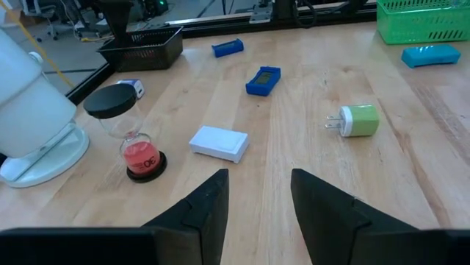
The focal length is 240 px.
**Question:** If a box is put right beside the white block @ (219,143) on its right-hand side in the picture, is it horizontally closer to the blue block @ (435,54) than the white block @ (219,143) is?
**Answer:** Yes

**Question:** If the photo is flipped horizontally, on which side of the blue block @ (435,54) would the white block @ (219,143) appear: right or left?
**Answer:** Right

